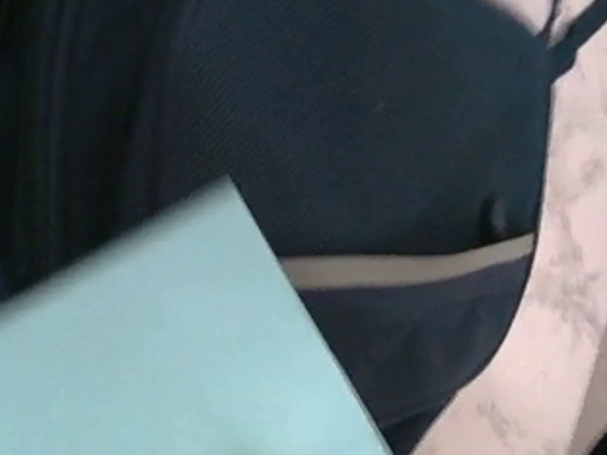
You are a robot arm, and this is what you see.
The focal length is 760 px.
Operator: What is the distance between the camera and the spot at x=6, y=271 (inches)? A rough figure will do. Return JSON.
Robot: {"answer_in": 8}
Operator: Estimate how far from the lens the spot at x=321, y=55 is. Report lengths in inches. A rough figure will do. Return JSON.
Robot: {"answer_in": 9}
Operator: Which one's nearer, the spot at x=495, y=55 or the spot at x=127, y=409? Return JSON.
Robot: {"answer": "spot at x=127, y=409"}
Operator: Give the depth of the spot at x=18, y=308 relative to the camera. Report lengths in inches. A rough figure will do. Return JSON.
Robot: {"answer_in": 6}
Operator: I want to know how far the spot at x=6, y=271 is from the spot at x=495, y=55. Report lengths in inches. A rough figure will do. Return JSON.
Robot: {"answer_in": 8}
